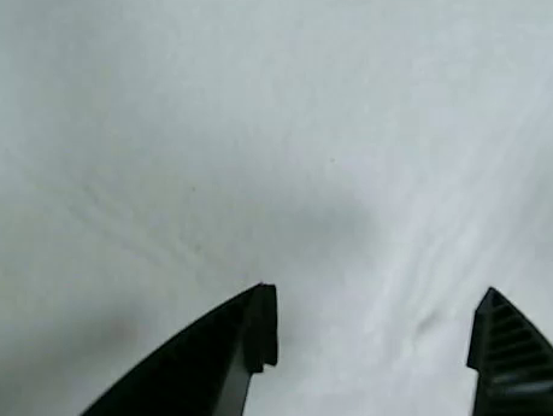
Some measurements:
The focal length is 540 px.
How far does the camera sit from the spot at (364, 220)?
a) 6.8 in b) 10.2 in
a
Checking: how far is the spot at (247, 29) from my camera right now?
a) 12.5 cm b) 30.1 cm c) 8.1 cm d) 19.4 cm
d
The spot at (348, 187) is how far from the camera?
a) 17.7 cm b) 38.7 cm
a
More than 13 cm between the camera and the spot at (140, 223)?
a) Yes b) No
a
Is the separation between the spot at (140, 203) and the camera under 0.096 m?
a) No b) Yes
a
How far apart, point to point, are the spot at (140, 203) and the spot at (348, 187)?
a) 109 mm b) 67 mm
b
